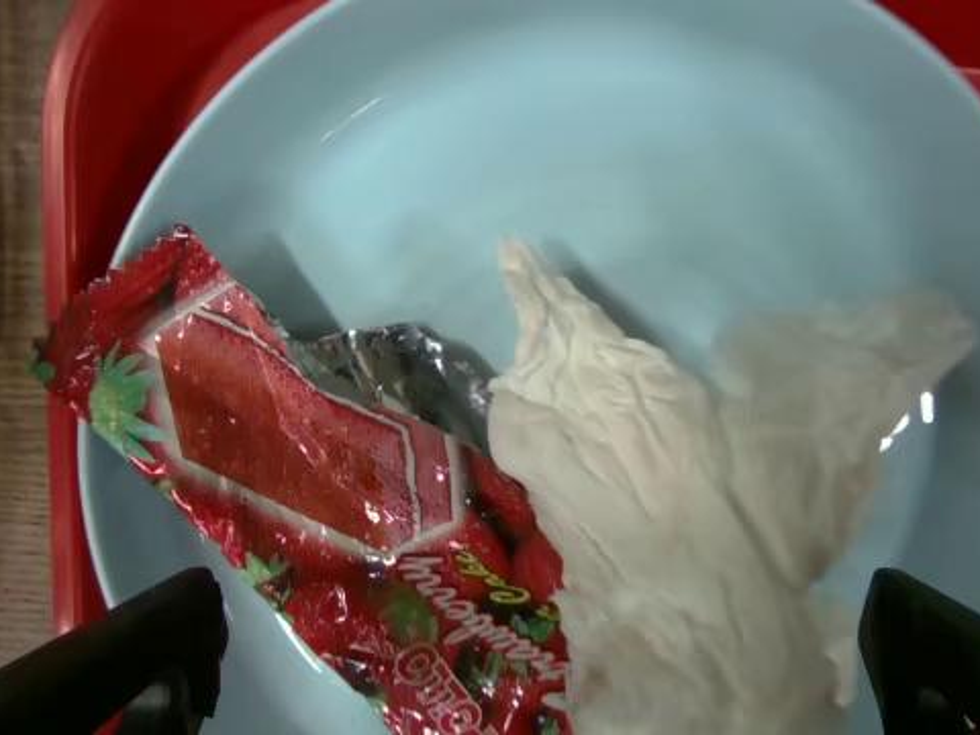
Query: To drag the plate at column 740, row 154 toward the middle of the image, which side of it do you hold, left or right?
Result: Left
Query: Were the plate at column 740, row 154 exchanged with an item placed at the very middle of the picture, in which direction, right or left, would the item be carried?
Result: Right
